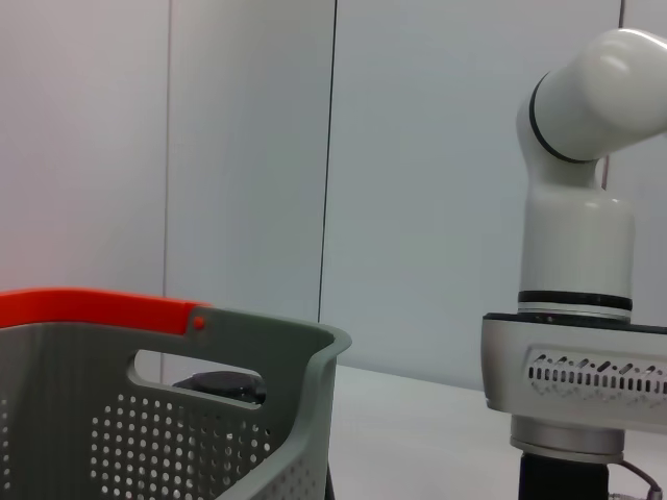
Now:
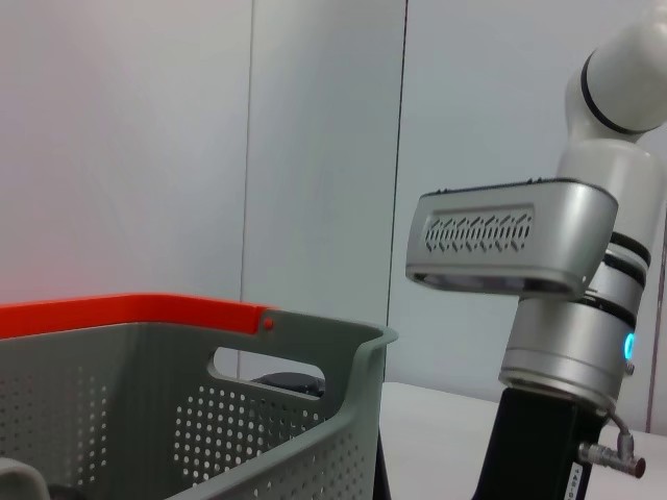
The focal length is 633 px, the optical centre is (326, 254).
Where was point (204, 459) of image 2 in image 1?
[126, 476]
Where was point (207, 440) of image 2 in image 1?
[129, 454]
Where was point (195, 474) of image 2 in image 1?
[116, 492]
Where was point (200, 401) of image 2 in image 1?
[120, 411]
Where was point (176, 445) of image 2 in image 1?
[93, 460]
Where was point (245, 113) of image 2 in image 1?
[166, 78]
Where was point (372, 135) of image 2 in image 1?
[304, 107]
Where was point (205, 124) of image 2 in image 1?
[120, 91]
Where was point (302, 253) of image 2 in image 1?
[231, 235]
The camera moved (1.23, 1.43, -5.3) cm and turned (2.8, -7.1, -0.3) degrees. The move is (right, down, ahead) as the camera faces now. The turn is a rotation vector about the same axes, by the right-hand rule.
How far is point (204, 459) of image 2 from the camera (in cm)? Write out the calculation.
Match in image 1: (126, 476)
Lens distortion: small
With the camera's turn undone = (126, 476) rotated by (-2.8, 7.1, 0.3) degrees = (205, 503)
Shift in y = 503 − 459 = 44 px
Pixels from centre = 503 − 254 = 249 px
Depth = (focal length × move down − pixels from centre × move ahead) / shift = (633 × 1.43 − 249 × (-5.3)) / 44 = (905.19 − (-1319.7)) / 44 = 2224.89 / 44 = 50.6 cm
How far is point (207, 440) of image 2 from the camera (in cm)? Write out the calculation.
Match in image 1: (129, 454)
Lens distortion: small
With the camera's turn undone = (129, 454) rotated by (-2.8, 7.1, 0.3) degrees = (209, 481)
Shift in y = 481 − 440 = 41 px
Pixels from centre = 481 − 254 = 227 px
Depth = (focal length × move down − pixels from centre × move ahead) / shift = (633 × 1.43 − 227 × (-5.3)) / 41 = (905.19 − (-1203.1)) / 41 = 2108.29 / 41 = 51.4 cm
